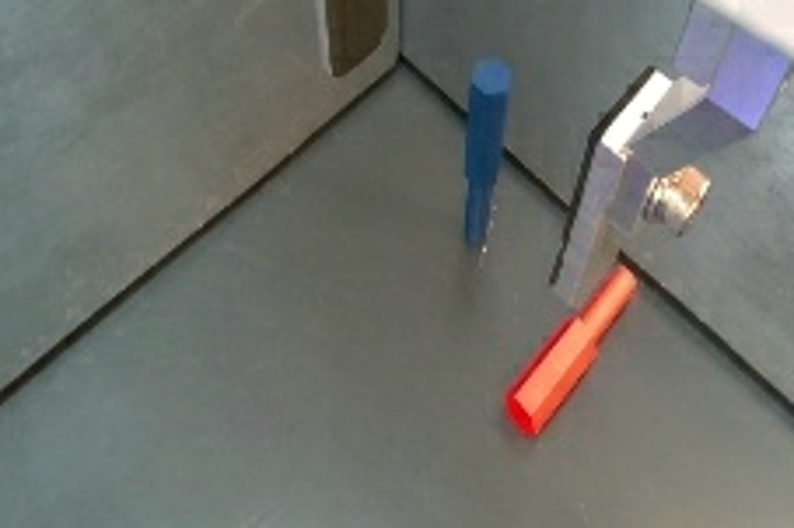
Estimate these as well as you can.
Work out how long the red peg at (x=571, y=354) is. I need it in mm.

99

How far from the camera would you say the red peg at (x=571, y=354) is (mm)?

302

